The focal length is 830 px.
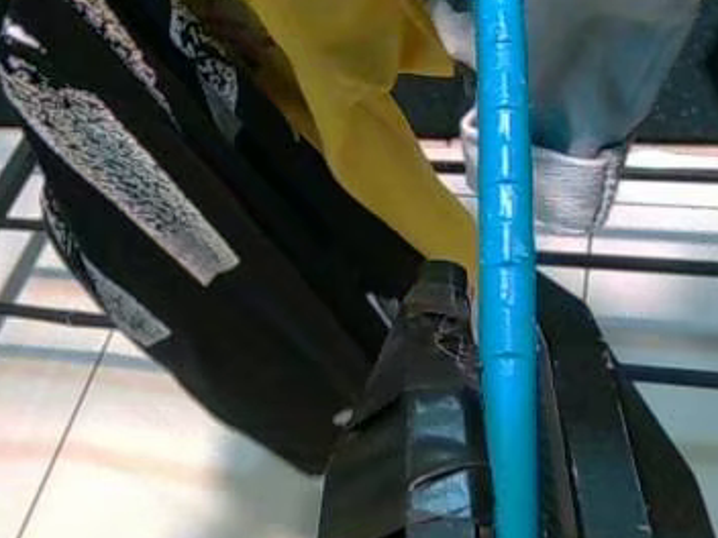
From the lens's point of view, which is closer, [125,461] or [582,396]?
[582,396]

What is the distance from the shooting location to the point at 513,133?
7.8 cm

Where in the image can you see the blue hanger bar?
[490, 219]

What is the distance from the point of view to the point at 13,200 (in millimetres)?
1080

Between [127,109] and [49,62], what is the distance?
3.6 centimetres

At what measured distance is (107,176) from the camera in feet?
1.21

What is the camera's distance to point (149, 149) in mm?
363

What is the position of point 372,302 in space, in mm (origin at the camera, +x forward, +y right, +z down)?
(466, 8, 18)

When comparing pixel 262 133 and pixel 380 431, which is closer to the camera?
pixel 380 431

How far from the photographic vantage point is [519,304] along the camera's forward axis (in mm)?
72

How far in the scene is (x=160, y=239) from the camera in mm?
395

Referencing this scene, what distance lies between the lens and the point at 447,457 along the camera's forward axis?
0.224ft

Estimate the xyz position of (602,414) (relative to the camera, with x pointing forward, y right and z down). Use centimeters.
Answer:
(7.3, 2.2, 1.3)

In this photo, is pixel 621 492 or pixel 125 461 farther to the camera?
pixel 125 461

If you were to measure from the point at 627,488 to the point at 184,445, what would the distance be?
889mm

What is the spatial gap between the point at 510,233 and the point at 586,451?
0.02m

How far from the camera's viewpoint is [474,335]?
3.23 inches

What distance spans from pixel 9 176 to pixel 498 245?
1115 mm
